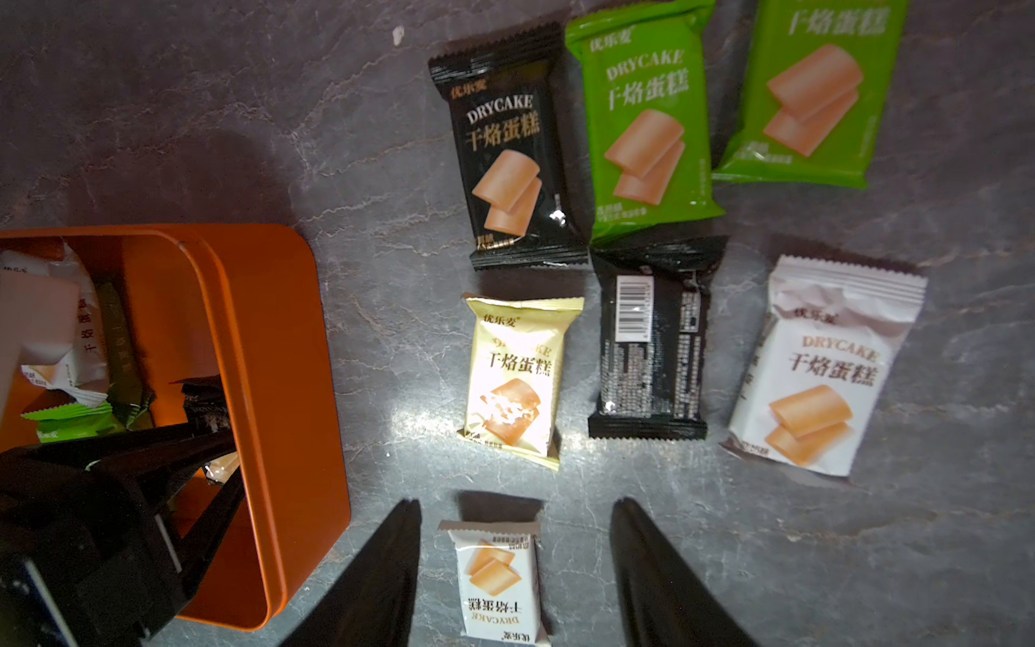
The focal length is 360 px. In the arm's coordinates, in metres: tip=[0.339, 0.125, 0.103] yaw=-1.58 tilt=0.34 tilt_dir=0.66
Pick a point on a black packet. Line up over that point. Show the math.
Black packet: pixel (490, 79)
Going straight down, the gripper lands at: (549, 398)
Gap right in the picture: about -0.026 m
Gap up in the picture: about 0.127 m
Picture right, in the arm's axes = (cos(yaw), sin(yaw)) = (cos(-1.58), sin(-1.58)) = (-0.009, -1.000)
Picture up, in the arm's axes = (-sin(yaw), cos(yaw)) = (1.000, -0.009)
Move = gap right * picture right + gap up * picture up = -0.026 * (-0.009, -1.000) + 0.127 * (1.000, -0.009) = (0.127, 0.025) m
Target = tip + move = (0.339, 0.125) + (0.127, 0.025) = (0.466, 0.150) m
Length of the move = sqrt(0.127^2 + 0.025^2) = 0.129 m
Already lined up (within 0.02 m)? 0.129 >= 0.02, so no
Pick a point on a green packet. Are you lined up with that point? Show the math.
Green packet: pixel (821, 63)
Going straight down, the gripper lands at: (549, 398)
Gap right in the picture: about 0.090 m
Gap up in the picture: about 0.124 m
Picture right, in the arm's axes = (cos(yaw), sin(yaw)) = (cos(-1.58), sin(-1.58)) = (-0.009, -1.000)
Picture up, in the arm's axes = (-sin(yaw), cos(yaw)) = (1.000, -0.009)
Move = gap right * picture right + gap up * picture up = 0.090 * (-0.009, -1.000) + 0.124 * (1.000, -0.009) = (0.123, -0.091) m
Target = tip + move = (0.339, 0.125) + (0.123, -0.091) = (0.462, 0.034) m
Length of the move = sqrt(0.123^2 + (-0.091)^2) = 0.153 m
Lined up (within 0.02 m)? 0.153 >= 0.02, so no
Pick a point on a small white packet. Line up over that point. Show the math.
Small white packet: pixel (497, 569)
Going straight down, the gripper lands at: (549, 398)
Gap right in the picture: about -0.026 m
Gap up in the picture: about -0.096 m
Picture right, in the arm's axes = (cos(yaw), sin(yaw)) = (cos(-1.58), sin(-1.58)) = (-0.009, -1.000)
Picture up, in the arm's axes = (-sin(yaw), cos(yaw)) = (1.000, -0.009)
Move = gap right * picture right + gap up * picture up = -0.026 * (-0.009, -1.000) + (-0.096) * (1.000, -0.009) = (-0.096, 0.027) m
Target = tip + move = (0.339, 0.125) + (-0.096, 0.027) = (0.243, 0.152) m
Length of the move = sqrt((-0.096)^2 + 0.027^2) = 0.100 m
Already lined up (within 0.02 m)? 0.100 >= 0.02, so no
